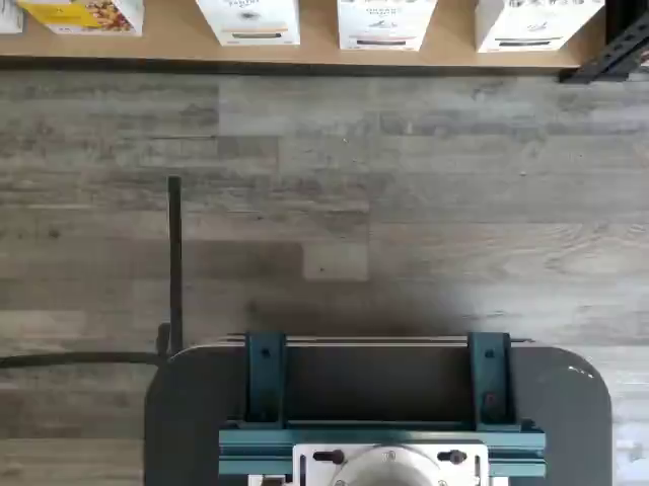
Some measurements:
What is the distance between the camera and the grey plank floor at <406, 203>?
38.8 inches.
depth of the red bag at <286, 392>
No red bag in view, so I can't say.
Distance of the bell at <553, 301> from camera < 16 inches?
This image doesn't seem to have a bell in it.
